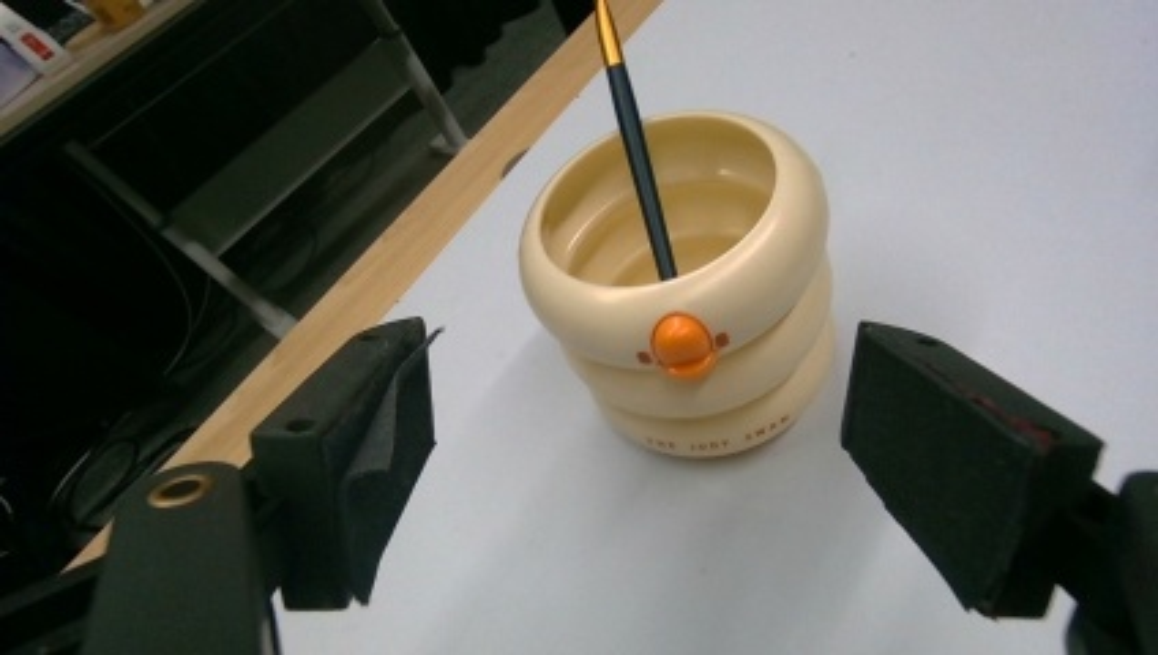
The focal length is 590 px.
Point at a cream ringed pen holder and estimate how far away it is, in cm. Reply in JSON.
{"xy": [697, 347], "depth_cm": 16.6}
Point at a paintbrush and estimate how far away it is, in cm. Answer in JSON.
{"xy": [610, 39], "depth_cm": 21.5}
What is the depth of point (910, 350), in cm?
8.6
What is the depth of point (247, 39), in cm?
145.2
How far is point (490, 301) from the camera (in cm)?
33.7
